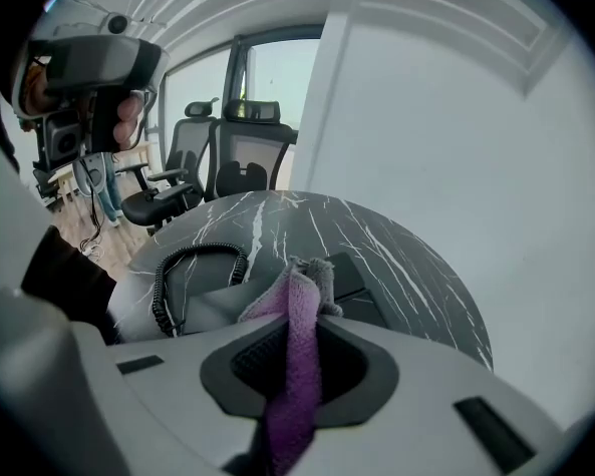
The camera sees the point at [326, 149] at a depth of 71.6 cm.
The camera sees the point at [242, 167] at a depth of 86.3 cm.
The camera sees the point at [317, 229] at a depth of 37.7 cm.
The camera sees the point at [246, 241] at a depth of 29.9 cm.
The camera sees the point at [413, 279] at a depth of 28.7 cm.
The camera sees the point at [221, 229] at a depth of 31.0 cm.
